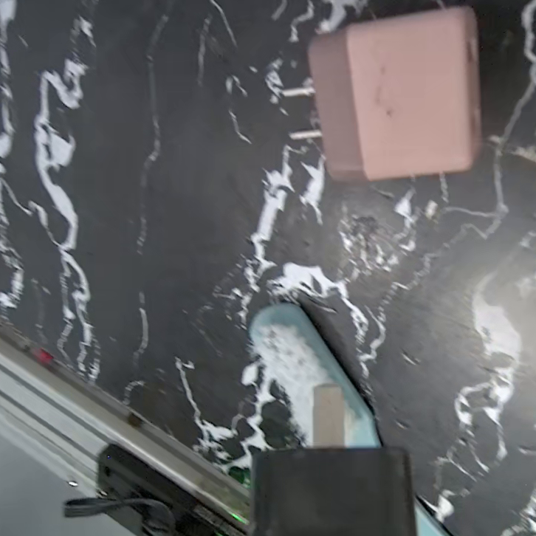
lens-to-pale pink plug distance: 5.4 inches.
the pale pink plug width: 1.8 inches.
